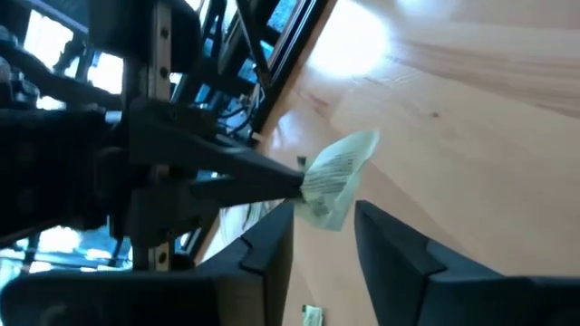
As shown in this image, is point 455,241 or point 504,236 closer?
point 504,236

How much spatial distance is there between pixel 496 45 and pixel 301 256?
0.898 feet

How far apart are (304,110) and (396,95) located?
7.78 inches

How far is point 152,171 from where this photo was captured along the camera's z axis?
147 millimetres

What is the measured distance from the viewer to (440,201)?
215 mm

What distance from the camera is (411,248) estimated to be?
0.071 meters

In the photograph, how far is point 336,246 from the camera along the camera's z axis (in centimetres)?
29.8

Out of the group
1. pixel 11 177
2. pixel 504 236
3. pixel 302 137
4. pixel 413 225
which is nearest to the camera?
pixel 11 177

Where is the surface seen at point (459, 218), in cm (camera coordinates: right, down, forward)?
(11.4, 3.6, 19.9)

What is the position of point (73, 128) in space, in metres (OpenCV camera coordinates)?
(-0.102, -0.018, 0.135)

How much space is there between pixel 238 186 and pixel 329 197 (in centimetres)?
4.5

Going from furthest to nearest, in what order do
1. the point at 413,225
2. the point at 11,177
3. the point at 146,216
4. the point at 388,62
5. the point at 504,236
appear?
the point at 388,62 → the point at 413,225 → the point at 504,236 → the point at 146,216 → the point at 11,177

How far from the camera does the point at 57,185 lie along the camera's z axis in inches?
5.09

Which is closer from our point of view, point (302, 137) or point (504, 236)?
point (504, 236)

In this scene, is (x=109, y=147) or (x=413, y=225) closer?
(x=109, y=147)

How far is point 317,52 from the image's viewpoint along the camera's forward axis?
0.505 metres

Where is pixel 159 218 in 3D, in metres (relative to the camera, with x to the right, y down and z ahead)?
(-0.065, 0.026, 0.141)

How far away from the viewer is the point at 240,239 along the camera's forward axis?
0.076m

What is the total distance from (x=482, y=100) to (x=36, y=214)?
0.892 feet

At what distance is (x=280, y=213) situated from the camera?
97 millimetres

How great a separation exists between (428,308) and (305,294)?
0.273 metres

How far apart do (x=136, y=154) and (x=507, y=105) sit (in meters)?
0.230

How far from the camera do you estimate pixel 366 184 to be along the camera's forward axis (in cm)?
29.0
